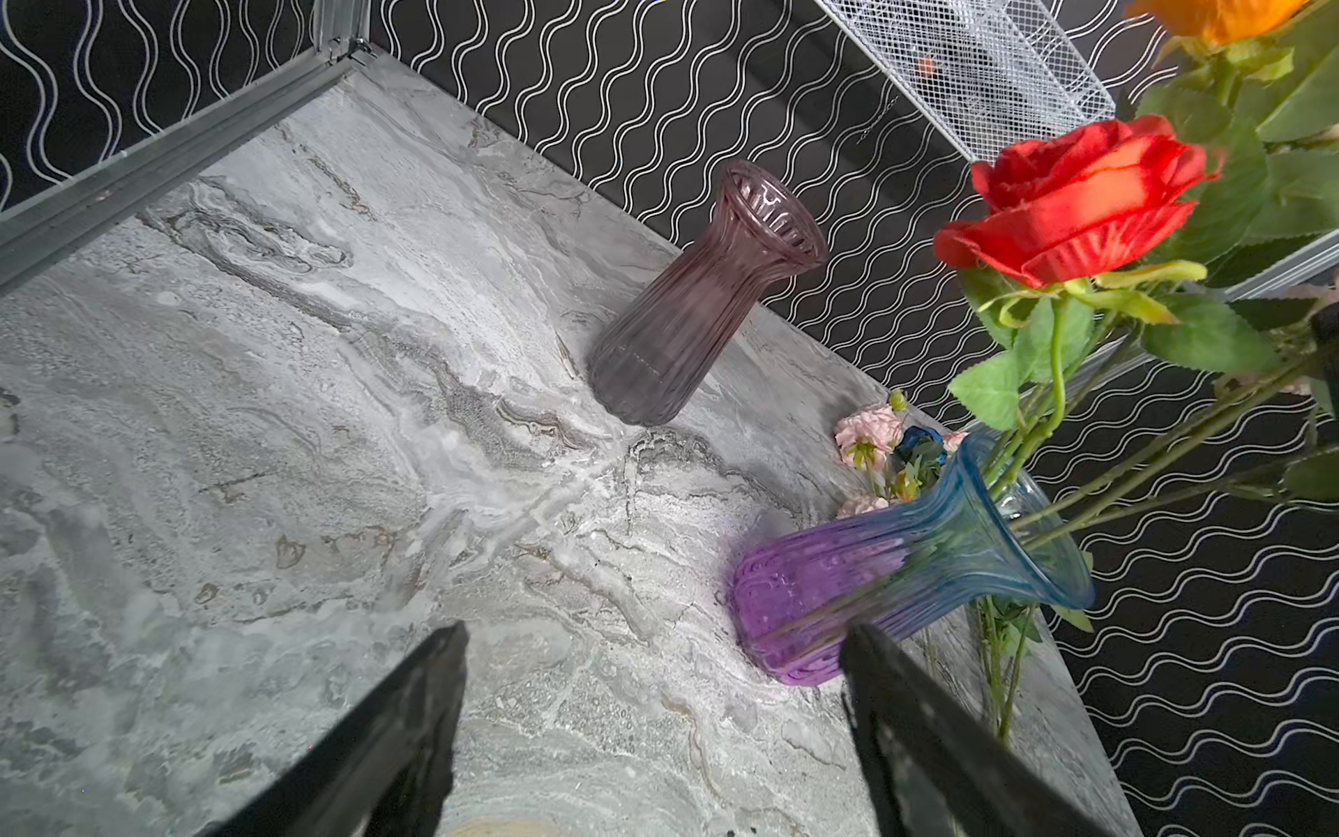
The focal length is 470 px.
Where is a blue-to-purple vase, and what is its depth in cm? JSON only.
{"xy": [895, 565], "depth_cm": 29.6}
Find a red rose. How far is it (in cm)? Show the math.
Location: (1081, 196)
Opposite edges: (1056, 139), (1092, 275)
Span in pixels = √((1092 − 1056)² + (275 − 139)²) = 141 px
Physical span ≈ 5.3 cm
Distance = focal length × physical span ÷ span in pixels = 470 × 5.3 ÷ 141 = 17.7 cm
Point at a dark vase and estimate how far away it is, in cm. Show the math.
Location: (653, 356)
Opposite edges: (596, 397), (793, 196)
Span in pixels = √((793 − 596)² + (397 − 196)²) = 281 px
Physical span ≈ 22.6 cm
Distance = focal length × physical span ÷ span in pixels = 470 × 22.6 ÷ 281 = 37.8 cm
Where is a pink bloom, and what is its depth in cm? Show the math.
Location: (876, 425)
Opposite edges: (847, 463), (888, 405)
Span in pixels = √((888 − 847)² + (463 − 405)²) = 71 px
Physical span ≈ 10.0 cm
Distance = focal length × physical span ÷ span in pixels = 470 × 10.0 ÷ 71 = 66.2 cm
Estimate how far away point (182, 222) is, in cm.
31.6
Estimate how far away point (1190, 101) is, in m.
0.223
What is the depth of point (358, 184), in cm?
42.1
